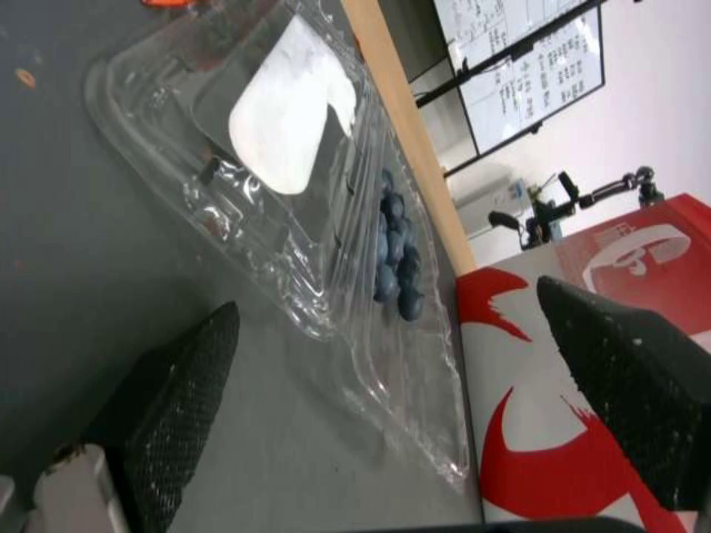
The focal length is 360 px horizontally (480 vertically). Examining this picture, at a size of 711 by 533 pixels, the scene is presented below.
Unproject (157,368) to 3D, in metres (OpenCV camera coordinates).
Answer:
(-0.047, 0.018, 0.083)

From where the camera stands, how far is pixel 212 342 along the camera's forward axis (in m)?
0.101

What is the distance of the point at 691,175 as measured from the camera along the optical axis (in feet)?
9.238

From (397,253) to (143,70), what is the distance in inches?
7.19

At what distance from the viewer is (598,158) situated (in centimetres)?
278.5

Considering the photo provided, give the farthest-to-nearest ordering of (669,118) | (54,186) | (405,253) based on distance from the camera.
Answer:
(669,118), (405,253), (54,186)

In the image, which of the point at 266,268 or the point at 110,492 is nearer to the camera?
the point at 110,492

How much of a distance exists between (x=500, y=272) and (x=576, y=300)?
429mm

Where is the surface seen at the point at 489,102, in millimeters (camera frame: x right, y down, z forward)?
(900, -839, 2408)

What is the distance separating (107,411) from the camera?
72 mm

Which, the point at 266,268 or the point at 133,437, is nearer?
the point at 133,437

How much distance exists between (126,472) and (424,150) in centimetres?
59.2

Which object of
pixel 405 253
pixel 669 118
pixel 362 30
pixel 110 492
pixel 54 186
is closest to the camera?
pixel 110 492

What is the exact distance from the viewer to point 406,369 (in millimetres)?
260

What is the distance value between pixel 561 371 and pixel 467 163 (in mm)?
2597

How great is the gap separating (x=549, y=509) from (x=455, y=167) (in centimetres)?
274.5

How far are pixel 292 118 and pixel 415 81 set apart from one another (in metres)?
2.650

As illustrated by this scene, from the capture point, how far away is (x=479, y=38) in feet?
7.114

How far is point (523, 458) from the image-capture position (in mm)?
363

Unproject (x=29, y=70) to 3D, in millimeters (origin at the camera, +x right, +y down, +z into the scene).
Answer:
(-81, -37, 87)

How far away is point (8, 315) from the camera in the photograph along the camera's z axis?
7.3 cm

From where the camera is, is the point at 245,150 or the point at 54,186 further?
the point at 245,150

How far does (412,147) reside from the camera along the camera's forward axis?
1.705 ft
